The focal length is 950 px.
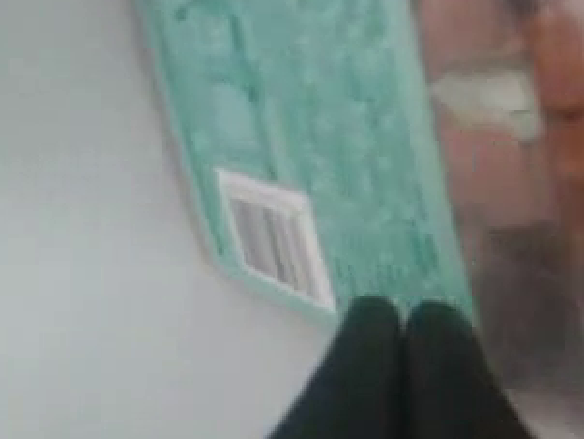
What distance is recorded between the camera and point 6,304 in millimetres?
203

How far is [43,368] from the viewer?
0.208 m

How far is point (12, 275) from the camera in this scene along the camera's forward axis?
0.663 ft

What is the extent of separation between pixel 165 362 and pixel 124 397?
0.011m

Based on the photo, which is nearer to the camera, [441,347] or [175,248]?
[441,347]

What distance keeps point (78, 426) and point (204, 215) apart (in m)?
0.051

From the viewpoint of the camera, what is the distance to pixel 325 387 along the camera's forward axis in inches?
3.80

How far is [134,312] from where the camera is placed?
21.4cm

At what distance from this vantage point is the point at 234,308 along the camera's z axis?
225 mm

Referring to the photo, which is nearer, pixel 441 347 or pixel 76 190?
pixel 441 347

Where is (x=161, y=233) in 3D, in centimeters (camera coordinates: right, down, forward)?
(-2.8, 0.3, 21.4)

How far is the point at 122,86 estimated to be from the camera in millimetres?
206

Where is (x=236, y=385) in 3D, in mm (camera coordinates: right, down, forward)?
(-12, 38, 228)

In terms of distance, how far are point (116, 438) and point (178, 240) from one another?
0.143ft

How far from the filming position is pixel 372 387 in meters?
0.096

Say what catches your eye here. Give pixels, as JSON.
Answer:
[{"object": "clear jar", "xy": [546, 132]}]

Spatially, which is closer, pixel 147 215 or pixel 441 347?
pixel 441 347

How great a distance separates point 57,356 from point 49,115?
0.050m
